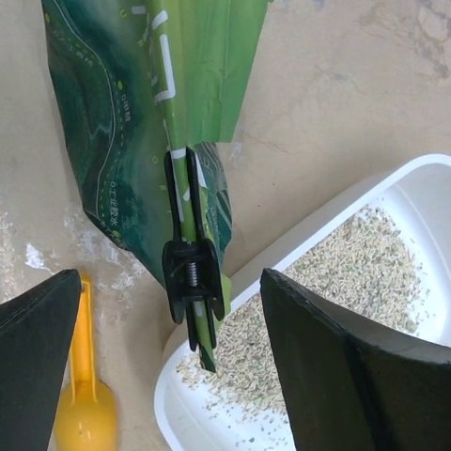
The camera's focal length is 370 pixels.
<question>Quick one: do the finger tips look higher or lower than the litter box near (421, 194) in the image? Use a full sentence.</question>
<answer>In the image, the finger tips appear lower than the litter box near (421, 194).</answer>
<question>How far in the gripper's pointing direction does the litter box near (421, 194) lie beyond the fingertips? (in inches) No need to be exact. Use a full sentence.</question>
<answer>The gripper's remaining advance to be level with the litter box near (421, 194) is 7 inches.</answer>
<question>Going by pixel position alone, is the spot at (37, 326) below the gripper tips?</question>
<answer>Yes.</answer>
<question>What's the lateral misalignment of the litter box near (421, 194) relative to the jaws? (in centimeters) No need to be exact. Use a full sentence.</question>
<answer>The lateral move that lines the hand up with the litter box near (421, 194) is 25 centimeters to the right.</answer>
